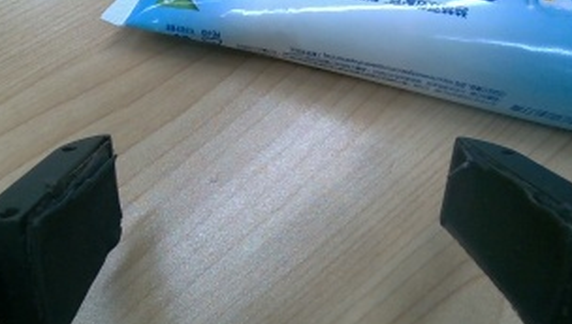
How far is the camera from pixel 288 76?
14.4 centimetres

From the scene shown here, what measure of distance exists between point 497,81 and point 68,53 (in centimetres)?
14.0

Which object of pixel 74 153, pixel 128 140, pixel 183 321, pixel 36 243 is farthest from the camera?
pixel 128 140

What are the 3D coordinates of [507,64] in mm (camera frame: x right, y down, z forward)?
(63, -28, 121)

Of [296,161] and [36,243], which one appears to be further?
[296,161]

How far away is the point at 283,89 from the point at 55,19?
8.9cm

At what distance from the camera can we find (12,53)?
13.6cm

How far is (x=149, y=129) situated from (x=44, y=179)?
2.29 inches

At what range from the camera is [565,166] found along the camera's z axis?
139 millimetres

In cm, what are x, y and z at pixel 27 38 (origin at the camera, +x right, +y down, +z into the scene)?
(-9.3, -4.4, 14.0)

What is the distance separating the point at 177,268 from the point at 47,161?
47mm

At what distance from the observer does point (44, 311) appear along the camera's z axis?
66 millimetres

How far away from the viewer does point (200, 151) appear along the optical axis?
0.419 feet

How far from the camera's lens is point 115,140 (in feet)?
0.41

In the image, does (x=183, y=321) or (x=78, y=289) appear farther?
(x=183, y=321)

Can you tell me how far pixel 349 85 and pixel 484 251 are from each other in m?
0.07

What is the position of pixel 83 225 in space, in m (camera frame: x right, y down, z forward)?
(-0.041, 0.013, 0.079)

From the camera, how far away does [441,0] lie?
0.12 meters

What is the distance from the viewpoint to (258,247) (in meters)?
0.12

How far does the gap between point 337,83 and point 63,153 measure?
3.66 inches

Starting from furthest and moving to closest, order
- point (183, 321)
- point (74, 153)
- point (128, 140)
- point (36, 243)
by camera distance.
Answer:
point (128, 140) → point (183, 321) → point (74, 153) → point (36, 243)

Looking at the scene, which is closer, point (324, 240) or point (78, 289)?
point (78, 289)

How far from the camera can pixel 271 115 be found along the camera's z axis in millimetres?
136
